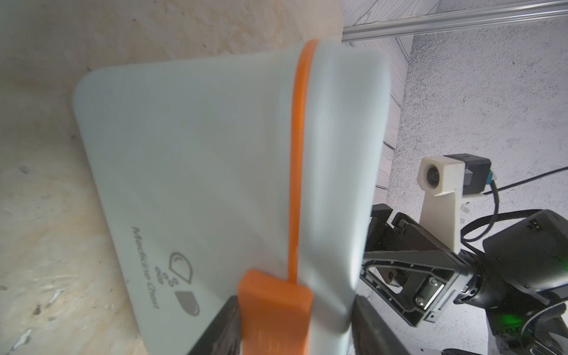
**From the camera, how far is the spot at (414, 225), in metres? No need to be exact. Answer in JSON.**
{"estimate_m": 0.20}

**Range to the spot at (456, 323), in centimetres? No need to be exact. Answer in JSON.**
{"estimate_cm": 62}

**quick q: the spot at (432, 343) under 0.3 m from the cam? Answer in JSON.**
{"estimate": false}

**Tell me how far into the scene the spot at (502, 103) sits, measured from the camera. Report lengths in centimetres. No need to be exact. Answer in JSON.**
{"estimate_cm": 53}

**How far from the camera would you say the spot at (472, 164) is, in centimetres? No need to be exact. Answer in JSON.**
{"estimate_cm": 16}

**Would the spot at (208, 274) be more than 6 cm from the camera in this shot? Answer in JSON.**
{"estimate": true}

